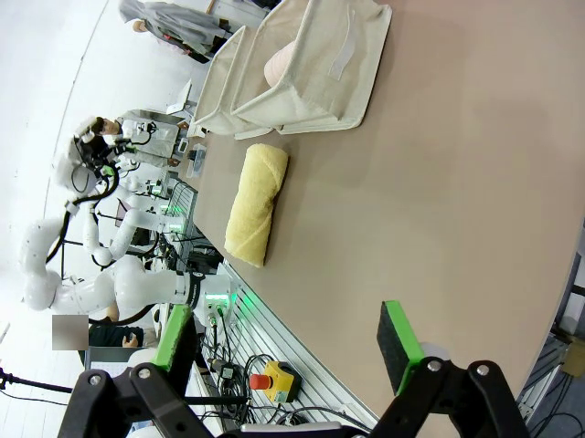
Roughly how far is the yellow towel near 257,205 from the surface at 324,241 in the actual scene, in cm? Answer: Just about 16.8 cm.
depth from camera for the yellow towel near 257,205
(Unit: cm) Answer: Approximately 58.5 cm.
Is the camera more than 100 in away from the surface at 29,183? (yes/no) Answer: yes
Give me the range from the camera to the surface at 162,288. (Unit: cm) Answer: Roughly 99.0 cm.
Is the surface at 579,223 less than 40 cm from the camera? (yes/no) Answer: yes
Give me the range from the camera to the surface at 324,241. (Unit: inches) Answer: Depth: 18.6 in.
